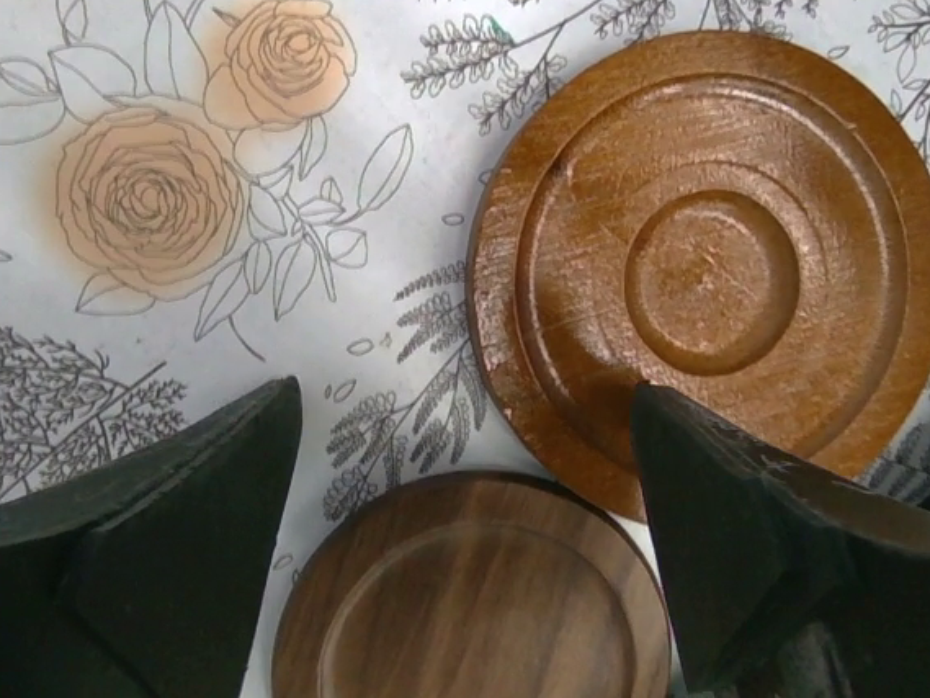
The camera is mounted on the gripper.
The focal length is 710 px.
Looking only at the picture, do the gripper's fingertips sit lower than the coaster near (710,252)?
yes
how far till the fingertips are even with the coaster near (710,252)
0.03 metres
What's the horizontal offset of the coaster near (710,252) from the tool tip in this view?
right by 0.05 metres
